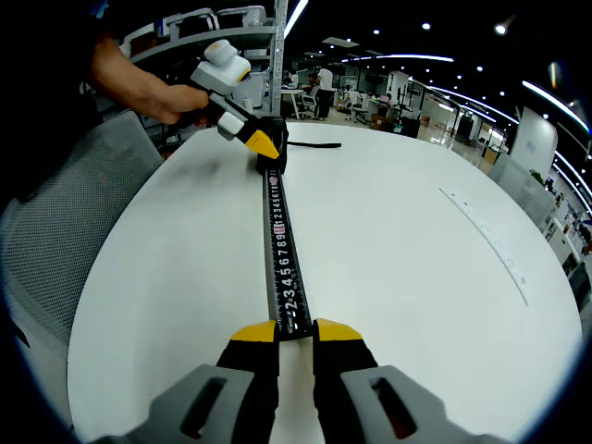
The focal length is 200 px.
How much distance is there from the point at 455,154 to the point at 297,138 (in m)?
0.83

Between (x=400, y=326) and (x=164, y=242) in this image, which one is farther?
(x=164, y=242)

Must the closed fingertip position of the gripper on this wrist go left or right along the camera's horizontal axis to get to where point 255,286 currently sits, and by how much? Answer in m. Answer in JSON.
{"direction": "left", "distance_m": 0.040}

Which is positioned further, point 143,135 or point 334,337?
point 143,135

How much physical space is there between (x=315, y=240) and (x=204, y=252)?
112mm

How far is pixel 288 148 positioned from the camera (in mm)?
394

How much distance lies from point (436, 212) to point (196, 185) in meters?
0.38

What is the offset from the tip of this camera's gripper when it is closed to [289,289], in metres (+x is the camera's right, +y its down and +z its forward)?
(-0.011, -0.018, 0.011)

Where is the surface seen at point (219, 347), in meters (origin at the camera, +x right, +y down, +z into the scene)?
(-0.057, 0.085, 0.112)

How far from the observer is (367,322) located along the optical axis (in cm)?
13.5

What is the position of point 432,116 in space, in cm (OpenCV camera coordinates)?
(405.2, -342.7, 420.0)

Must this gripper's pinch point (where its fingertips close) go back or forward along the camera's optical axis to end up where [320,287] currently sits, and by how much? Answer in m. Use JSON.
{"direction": "forward", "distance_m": 0.033}

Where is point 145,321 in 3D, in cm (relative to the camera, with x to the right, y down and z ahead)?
(-12.9, 7.8, 11.2)

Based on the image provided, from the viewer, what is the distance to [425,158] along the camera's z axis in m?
0.48

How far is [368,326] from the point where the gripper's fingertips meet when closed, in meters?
0.05

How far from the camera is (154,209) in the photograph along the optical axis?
0.718ft

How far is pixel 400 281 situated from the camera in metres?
0.16

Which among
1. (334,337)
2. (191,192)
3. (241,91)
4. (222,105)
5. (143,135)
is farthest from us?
(241,91)

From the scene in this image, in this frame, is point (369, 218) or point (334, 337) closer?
point (334, 337)

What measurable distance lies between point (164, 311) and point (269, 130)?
26.1 cm

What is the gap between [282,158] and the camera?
276 millimetres

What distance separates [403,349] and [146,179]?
0.49 meters

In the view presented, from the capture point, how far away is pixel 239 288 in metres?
0.15

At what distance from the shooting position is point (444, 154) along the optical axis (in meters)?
0.59

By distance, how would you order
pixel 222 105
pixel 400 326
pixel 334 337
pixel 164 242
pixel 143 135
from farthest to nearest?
pixel 143 135 → pixel 222 105 → pixel 164 242 → pixel 400 326 → pixel 334 337

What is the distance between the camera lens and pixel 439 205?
278 mm

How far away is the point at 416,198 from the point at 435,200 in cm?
4.9
